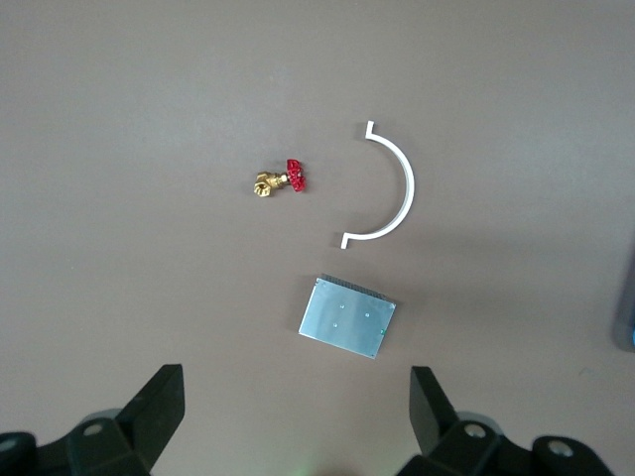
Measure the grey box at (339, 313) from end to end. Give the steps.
True size: about 12.8 cm
Endpoints: (309, 303), (386, 329)
Apparent size = sqrt((386 - 309)^2 + (329 - 303)^2) = 81 px
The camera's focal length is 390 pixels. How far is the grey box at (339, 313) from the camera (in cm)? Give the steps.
Distance from the camera = focal length * true size / apparent size = 390 * 12.8 / 81 = 61.6 cm
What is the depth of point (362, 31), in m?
0.571
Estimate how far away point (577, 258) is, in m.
0.612
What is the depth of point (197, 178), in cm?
61.9
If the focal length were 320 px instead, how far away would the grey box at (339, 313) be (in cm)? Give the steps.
Distance from the camera = focal length * true size / apparent size = 320 * 12.8 / 81 = 50.6 cm
